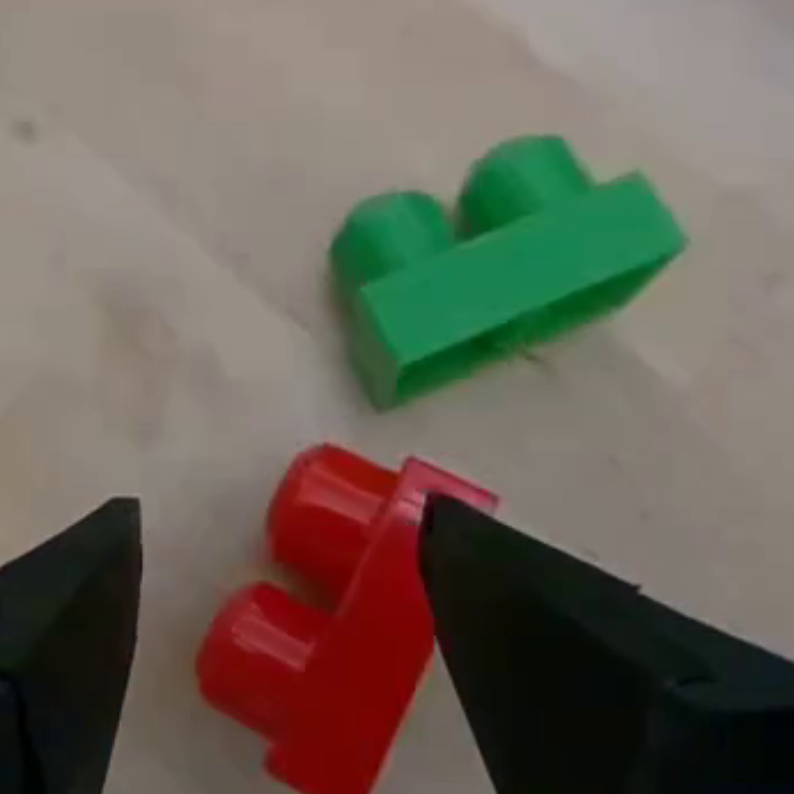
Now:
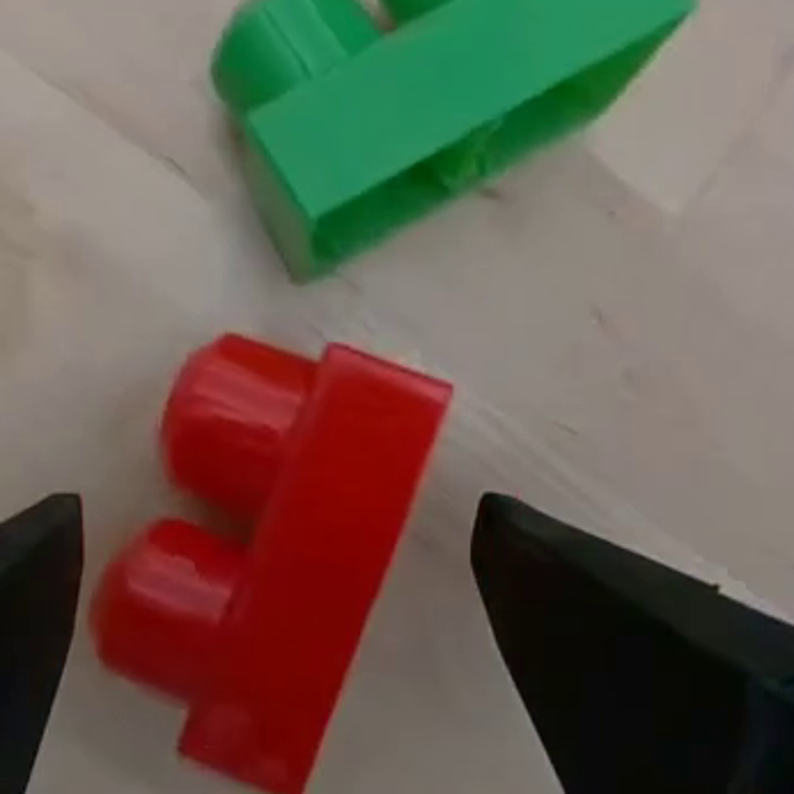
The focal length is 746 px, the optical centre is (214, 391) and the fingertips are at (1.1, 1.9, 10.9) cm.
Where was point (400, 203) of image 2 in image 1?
[465, 359]
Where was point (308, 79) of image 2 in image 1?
[405, 266]
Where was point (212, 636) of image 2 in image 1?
[296, 683]
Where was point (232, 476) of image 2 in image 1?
[324, 555]
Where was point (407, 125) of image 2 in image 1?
[478, 306]
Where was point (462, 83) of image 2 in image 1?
[520, 280]
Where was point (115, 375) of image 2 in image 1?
[231, 467]
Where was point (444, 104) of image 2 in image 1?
[506, 294]
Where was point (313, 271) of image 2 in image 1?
[392, 404]
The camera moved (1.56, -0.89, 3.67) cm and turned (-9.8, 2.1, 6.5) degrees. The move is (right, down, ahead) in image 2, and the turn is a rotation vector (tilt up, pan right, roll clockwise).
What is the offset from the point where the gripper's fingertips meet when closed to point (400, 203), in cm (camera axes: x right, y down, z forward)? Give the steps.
Match in image 1: (465, 359)
Lens distortion: small
Without the rotation = (465, 359) rotated by (9.8, -2.1, -6.5) degrees = (428, 203)
Parallax in x = 428 - 400 = 28 px
Pixels from centre = 428 - 214 = 214 px
Depth = (focal length * move right - pixels from centre * move ahead) / parallax = (746 * 1.56 - 214 * 3.67) / 28 = (1163.76 - 785.38) / 28 = 378.38 / 28 = 13.5 cm
Right of the camera = (x - centre x) * depth / focal length = (400 - 214) * 13.5 / 746 = 3.4 cm
Down from the camera = (y - centre y) * depth / focal length = (203 - 391) * 13.5 / 746 = -3.4 cm
Offset = (right, down, depth) - fingertips = (3.4, -3.4, 13.5) - (1.1, 1.9, 10.9) = (2.3, -5.3, 2.6) cm
Would the fingertips close on that exact spot? no
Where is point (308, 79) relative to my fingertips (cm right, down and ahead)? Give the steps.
Match in image 1: (405, 266)
Lens distortion: small
Without the rotation = (405, 266) rotated by (9.8, -2.1, -6.5) degrees = (361, 111)
Parallax in x = 361 - 308 = 53 px
Pixels from centre = 361 - 214 = 147 px
Depth = (focal length * move right - pixels from centre * move ahead) / parallax = (746 * 1.56 - 147 * 3.67) / 53 = (1163.76 - 539.49) / 53 = 624.27 / 53 = 11.8 cm
Right of the camera = (x - centre x) * depth / focal length = (308 - 214) * 11.8 / 746 = 1.5 cm
Down from the camera = (y - centre y) * depth / focal length = (79 - 391) * 11.8 / 746 = -4.9 cm
Offset = (right, down, depth) - fingertips = (1.5, -4.9, 11.8) - (1.1, 1.9, 10.9) = (0.4, -6.8, 0.9) cm
Would the fingertips close on that exact spot? no
